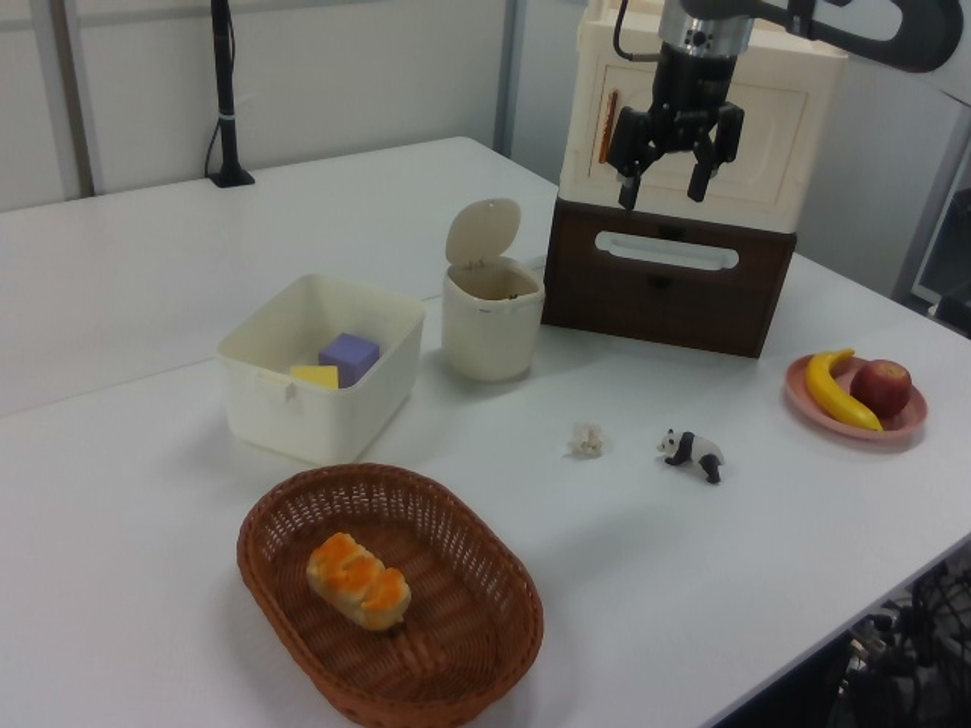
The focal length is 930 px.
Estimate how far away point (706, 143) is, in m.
0.960
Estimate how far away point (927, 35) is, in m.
0.622
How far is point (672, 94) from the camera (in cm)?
90.7
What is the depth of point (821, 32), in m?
0.674
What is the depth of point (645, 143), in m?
0.962
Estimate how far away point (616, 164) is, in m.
0.941
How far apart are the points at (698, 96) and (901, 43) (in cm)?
28.0
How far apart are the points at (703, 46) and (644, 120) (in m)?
0.088
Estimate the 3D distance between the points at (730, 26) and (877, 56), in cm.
23.3
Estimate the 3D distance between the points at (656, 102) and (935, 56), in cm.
33.1
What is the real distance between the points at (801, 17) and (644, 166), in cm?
28.1
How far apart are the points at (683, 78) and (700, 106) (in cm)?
3.3
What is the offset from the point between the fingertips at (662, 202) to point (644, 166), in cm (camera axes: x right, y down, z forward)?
-2.9, -2.8, -5.5
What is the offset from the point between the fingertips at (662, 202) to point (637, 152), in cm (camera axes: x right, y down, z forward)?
-3.3, -4.4, -4.3
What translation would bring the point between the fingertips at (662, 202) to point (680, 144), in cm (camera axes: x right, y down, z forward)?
0.9, -5.1, -4.9
